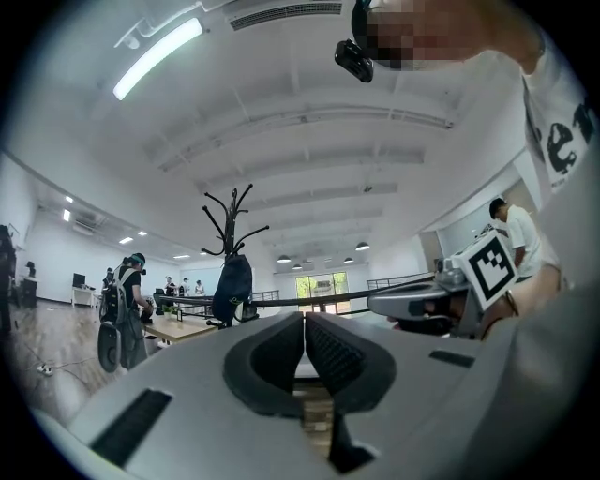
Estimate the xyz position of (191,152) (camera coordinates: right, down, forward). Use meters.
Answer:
(-1.933, -1.558, 1.895)

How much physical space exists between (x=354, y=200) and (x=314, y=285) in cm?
376.7

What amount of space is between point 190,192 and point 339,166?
360.6cm

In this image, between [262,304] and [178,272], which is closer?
[262,304]

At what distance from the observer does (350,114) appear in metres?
1.713

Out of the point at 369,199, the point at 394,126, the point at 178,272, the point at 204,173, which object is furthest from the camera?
the point at 178,272

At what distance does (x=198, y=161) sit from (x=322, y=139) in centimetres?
246.1

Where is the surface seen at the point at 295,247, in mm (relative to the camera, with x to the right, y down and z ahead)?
(-236, 307, 6286)

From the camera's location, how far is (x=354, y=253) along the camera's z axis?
6.283 metres

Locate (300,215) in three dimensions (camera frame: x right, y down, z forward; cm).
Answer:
(-2.1, -85.6, 477.3)

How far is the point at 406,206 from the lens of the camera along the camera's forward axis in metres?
4.477

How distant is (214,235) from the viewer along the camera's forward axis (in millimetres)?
4000

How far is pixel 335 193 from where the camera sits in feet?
12.803

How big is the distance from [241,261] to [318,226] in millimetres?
4920

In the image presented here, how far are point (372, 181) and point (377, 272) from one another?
418.8 cm

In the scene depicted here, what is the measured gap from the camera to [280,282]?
5.932 meters

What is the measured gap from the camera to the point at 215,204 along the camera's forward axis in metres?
3.573

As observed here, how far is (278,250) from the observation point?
630.3 centimetres

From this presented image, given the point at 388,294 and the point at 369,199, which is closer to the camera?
the point at 388,294

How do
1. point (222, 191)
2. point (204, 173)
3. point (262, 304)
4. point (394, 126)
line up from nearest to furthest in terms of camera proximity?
point (262, 304)
point (394, 126)
point (204, 173)
point (222, 191)

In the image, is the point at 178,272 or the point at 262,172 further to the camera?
the point at 178,272

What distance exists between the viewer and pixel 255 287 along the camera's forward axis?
18.841 feet

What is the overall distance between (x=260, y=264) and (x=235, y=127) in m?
5.187
